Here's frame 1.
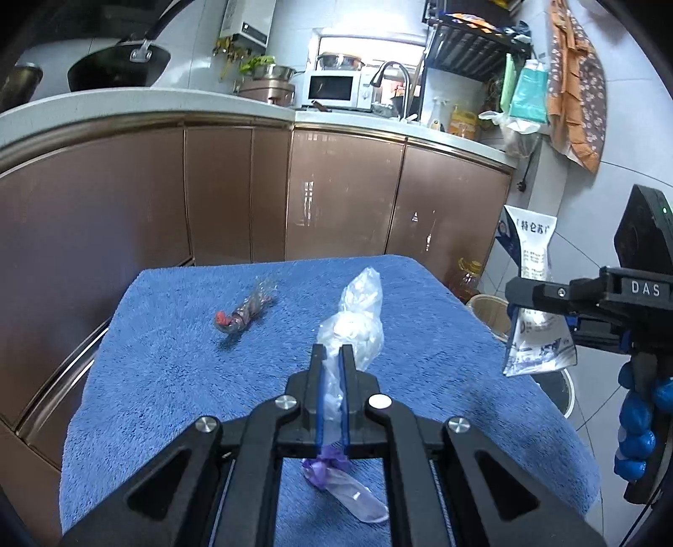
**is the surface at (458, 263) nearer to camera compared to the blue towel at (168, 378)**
nope

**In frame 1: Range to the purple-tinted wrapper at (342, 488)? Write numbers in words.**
six inches

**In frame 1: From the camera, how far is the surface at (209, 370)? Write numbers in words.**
ten inches

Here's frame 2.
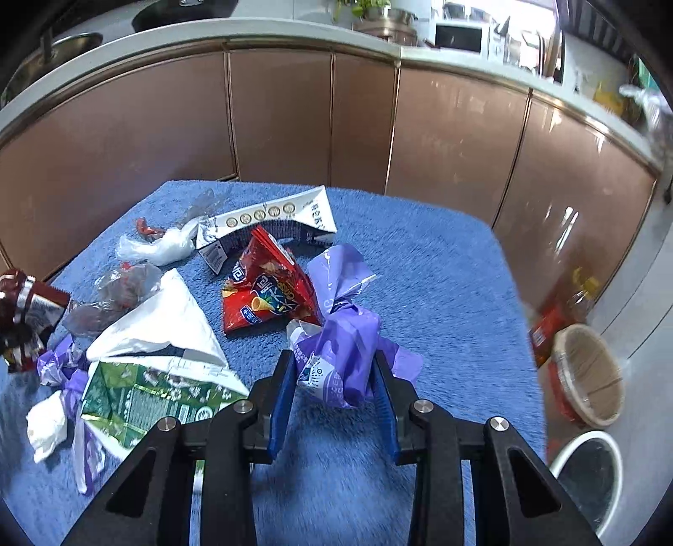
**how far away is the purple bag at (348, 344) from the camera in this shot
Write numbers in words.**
four inches

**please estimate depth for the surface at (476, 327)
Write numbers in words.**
seven inches

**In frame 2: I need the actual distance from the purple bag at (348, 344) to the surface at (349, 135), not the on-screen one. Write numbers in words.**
thirty inches

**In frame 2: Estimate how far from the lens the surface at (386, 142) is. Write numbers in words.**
thirty-two inches

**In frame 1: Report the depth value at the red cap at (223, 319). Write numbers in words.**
eleven inches

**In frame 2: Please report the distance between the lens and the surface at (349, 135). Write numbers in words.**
twenty-seven inches

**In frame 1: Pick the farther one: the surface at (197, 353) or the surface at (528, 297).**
the surface at (197, 353)

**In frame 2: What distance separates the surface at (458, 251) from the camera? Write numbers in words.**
ten inches

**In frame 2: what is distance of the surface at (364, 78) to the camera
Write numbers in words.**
twenty-two inches

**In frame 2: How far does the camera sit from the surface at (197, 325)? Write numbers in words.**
six inches

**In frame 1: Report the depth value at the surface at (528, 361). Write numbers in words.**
five inches

